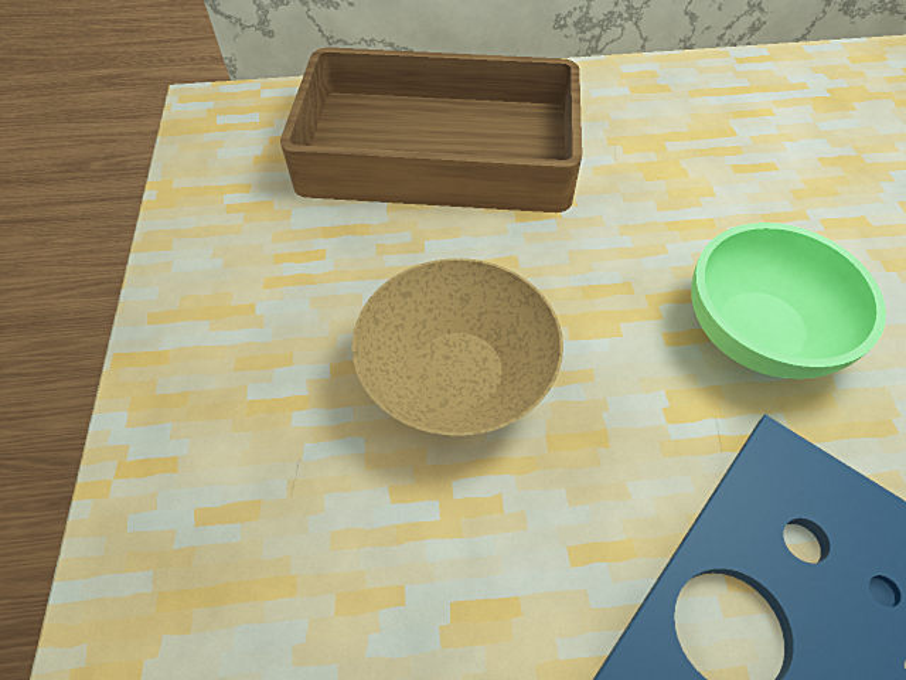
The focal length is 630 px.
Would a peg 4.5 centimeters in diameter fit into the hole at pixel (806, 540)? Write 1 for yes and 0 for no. 0
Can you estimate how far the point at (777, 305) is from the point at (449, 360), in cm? roughly 20.3 centimeters
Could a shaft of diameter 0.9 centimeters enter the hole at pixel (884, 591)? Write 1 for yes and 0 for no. 1
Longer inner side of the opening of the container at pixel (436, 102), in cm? roughly 18.5 centimeters
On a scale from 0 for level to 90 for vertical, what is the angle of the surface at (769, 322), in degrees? roughly 0°
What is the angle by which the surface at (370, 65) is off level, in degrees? roughly 90°
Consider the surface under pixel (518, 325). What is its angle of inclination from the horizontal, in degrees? roughly 46°
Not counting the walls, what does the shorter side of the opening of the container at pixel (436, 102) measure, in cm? roughly 10.4 centimeters
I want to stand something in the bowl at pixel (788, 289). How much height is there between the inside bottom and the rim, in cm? roughly 3.4 centimeters
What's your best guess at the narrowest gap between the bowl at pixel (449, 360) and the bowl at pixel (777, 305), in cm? roughly 7.9 centimeters
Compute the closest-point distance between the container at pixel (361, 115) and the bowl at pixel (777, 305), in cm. roughly 9.5 centimeters
